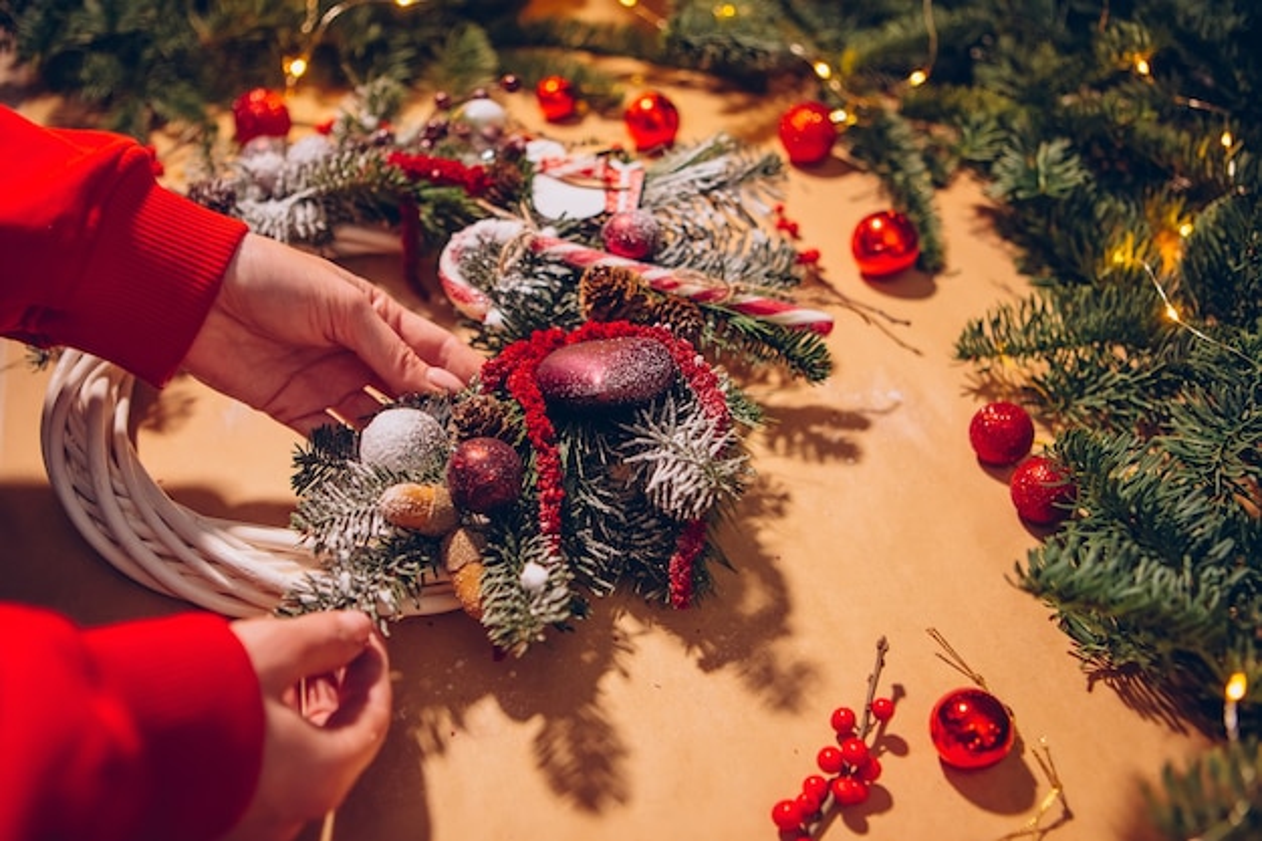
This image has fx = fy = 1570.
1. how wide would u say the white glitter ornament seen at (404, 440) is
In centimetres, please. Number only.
3.6
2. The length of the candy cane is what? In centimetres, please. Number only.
17.9
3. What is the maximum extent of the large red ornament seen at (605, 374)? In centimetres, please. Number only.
5.7
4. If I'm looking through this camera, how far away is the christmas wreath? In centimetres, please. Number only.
65.5
